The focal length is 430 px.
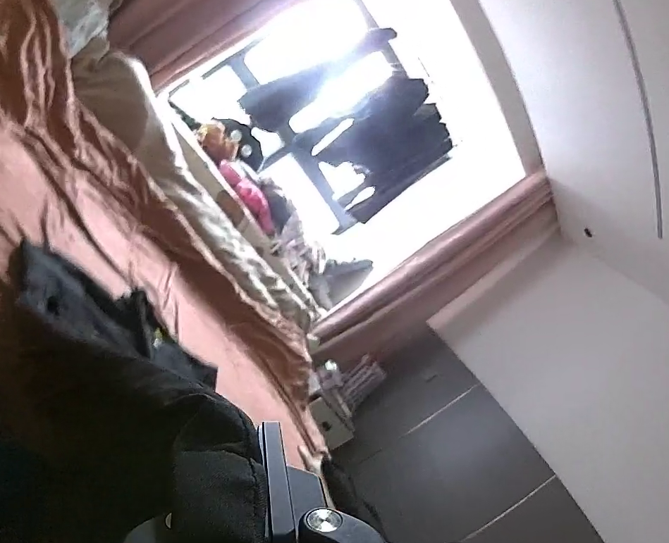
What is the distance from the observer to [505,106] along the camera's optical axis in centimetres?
228.4

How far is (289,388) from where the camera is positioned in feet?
4.491

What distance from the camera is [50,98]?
83.9cm

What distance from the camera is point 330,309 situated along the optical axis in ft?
8.084

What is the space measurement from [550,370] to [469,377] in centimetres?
46.6

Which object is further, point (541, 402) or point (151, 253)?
point (541, 402)

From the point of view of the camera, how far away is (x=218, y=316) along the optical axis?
124.7 centimetres

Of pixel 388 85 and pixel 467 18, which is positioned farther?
pixel 388 85

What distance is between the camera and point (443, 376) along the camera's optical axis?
7.716 feet

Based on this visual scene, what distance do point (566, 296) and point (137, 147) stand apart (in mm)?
2380

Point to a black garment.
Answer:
(133,367)

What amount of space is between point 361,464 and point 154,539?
2.296 metres

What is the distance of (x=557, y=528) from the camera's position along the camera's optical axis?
143.8 centimetres

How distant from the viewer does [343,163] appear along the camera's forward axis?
2.571 metres

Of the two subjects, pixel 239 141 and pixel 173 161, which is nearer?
pixel 173 161

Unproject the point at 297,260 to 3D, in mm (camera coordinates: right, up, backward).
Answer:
(-212, 60, -2474)

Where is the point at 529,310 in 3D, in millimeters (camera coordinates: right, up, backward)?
(1186, -203, -2417)

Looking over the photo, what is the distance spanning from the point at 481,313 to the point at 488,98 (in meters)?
1.291
